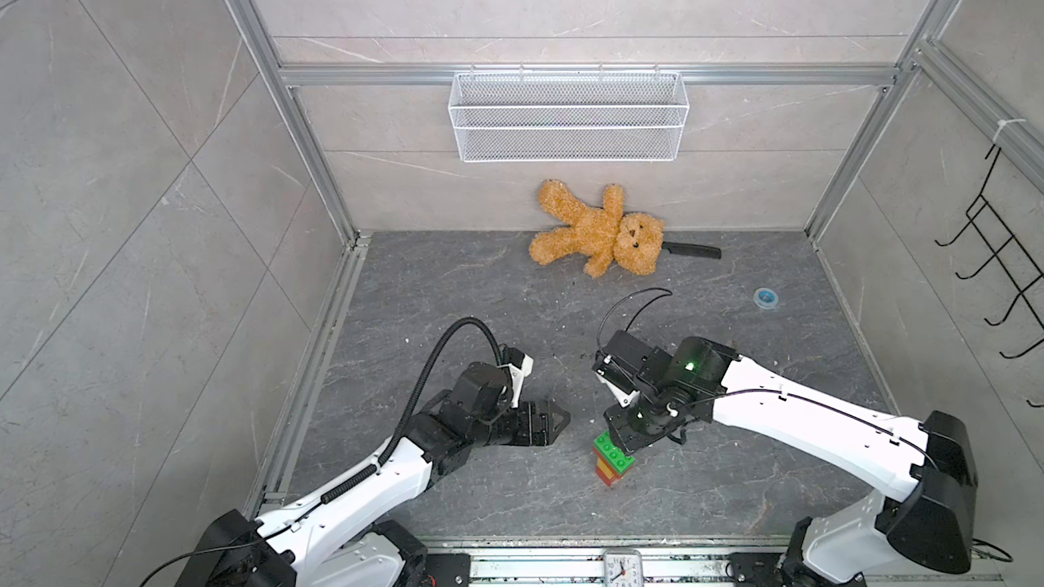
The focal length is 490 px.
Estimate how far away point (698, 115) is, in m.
1.02
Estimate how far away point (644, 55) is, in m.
0.92
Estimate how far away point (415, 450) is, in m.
0.58
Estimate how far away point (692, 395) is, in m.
0.51
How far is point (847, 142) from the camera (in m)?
1.08
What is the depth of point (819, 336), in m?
1.04
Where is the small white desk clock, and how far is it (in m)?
(624, 574), 0.745 m
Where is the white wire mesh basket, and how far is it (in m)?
(653, 119), 0.907 m
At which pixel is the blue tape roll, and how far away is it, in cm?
(765, 298), 110.1 cm
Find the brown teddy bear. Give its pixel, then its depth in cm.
(608, 238), 113.6 cm
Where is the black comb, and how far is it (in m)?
(712, 252), 1.199 m
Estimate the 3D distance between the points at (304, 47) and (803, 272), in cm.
116.6
